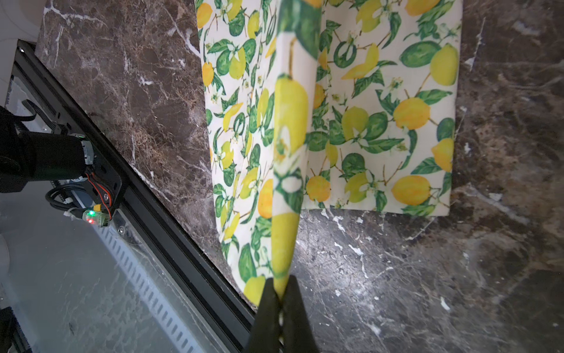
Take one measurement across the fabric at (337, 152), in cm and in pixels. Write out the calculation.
True span ≈ 22.7 cm
Edges: (210, 152), (453, 152)
Apparent span = 453 - 210 = 243 px
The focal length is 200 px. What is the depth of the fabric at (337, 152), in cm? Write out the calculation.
Distance = focal length * true span / apparent span = 200 * 22.7 / 243 = 18.7 cm
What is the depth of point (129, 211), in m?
0.29
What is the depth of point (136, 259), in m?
0.29
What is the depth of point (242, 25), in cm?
20.4
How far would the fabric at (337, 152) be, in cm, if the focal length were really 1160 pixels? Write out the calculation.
Distance = focal length * true span / apparent span = 1160 * 22.7 / 243 = 108.4 cm
